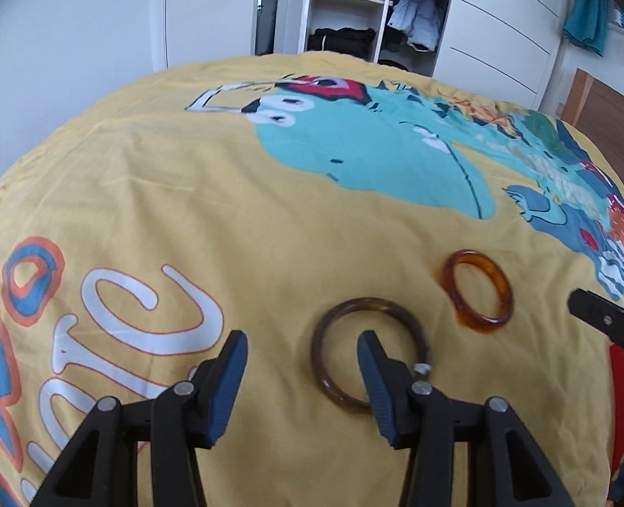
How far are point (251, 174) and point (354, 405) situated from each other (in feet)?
0.69

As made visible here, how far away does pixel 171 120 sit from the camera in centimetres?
32.3

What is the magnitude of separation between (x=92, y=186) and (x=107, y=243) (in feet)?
0.34

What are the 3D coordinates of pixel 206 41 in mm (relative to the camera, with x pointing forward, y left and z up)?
(1247, 658, 1371)

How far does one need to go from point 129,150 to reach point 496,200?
0.46m

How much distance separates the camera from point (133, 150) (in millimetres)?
256

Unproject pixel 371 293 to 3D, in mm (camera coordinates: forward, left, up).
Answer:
(178, -40, -27)

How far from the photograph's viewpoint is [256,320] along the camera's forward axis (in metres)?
0.15

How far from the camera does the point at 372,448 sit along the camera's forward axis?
0.12m

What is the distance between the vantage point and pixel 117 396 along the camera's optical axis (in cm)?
10.5

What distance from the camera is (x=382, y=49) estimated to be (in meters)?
1.13

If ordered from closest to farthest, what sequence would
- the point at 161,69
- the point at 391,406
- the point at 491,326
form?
the point at 391,406, the point at 491,326, the point at 161,69

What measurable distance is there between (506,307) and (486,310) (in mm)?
23

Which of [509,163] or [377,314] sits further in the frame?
[509,163]

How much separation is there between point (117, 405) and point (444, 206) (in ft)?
0.97

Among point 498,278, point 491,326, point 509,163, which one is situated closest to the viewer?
point 491,326

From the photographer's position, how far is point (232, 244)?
18.8 cm

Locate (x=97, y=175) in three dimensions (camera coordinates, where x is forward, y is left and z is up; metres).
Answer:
(0.224, 0.237, 0.091)

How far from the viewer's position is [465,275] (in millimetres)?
201

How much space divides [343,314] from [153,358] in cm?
11.8

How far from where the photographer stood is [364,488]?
0.327 ft

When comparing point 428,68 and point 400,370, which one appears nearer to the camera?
point 400,370

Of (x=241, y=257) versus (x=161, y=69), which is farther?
(x=161, y=69)
